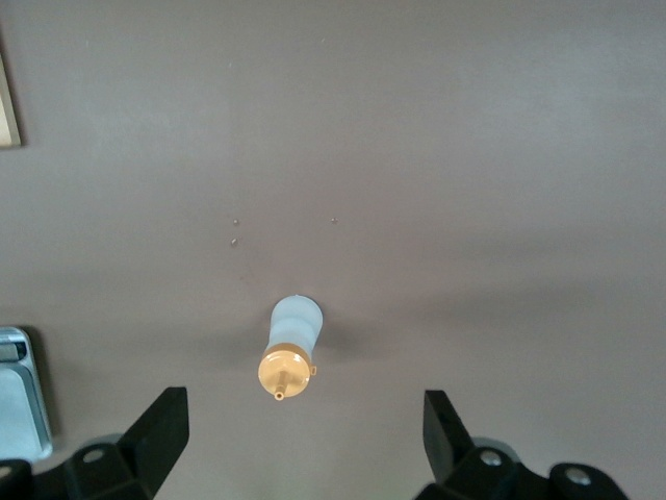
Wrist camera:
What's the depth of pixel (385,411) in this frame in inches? around 23.6 inches
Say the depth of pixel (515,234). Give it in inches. around 21.5 inches
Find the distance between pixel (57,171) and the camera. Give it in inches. around 20.7 inches
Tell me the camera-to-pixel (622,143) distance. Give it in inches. around 20.5 inches
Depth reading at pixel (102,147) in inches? around 20.4 inches
